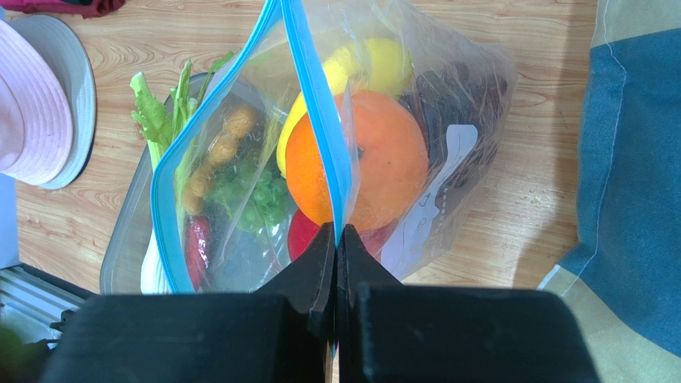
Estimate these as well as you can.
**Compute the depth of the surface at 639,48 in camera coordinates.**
194 millimetres

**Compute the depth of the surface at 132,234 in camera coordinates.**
437 millimetres

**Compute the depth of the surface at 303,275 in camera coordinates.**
89 millimetres

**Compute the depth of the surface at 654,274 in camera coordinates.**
178 millimetres

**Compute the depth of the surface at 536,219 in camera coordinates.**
304 millimetres

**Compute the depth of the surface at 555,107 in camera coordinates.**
287 millimetres

